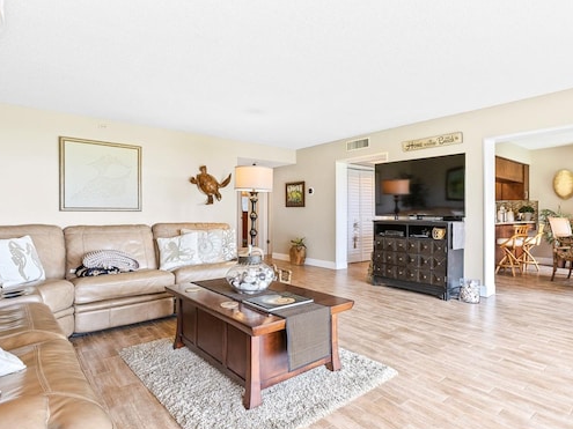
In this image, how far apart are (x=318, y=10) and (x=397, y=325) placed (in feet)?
8.91

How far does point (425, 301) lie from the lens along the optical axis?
4.08 metres

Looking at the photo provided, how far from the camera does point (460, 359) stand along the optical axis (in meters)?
2.45

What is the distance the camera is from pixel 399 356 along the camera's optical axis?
2.52 meters

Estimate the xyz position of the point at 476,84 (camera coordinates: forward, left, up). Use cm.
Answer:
(325, -190, 129)

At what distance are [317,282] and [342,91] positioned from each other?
112 inches

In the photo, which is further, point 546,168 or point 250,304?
point 546,168

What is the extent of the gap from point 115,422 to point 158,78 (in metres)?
2.78

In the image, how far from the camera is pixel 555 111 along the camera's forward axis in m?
3.42

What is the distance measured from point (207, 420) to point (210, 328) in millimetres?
652

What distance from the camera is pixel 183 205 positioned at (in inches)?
216

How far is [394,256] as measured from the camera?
15.5ft

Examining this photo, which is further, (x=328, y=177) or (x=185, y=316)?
(x=328, y=177)

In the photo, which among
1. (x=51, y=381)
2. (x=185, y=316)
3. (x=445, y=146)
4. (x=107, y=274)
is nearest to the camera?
(x=51, y=381)

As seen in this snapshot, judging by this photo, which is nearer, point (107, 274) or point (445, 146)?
point (107, 274)

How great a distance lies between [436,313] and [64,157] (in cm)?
482

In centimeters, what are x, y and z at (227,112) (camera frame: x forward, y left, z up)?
(438, 73, 129)

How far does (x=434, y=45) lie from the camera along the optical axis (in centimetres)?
250

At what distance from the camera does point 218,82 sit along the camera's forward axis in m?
3.39

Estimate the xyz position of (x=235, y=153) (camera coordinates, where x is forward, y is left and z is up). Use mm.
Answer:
(6065, 866, 1074)

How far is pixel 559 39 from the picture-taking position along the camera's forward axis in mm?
2340

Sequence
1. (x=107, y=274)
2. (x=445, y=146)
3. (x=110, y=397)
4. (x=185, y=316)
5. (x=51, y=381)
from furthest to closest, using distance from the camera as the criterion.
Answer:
1. (x=445, y=146)
2. (x=107, y=274)
3. (x=185, y=316)
4. (x=110, y=397)
5. (x=51, y=381)

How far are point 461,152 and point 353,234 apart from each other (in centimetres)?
319
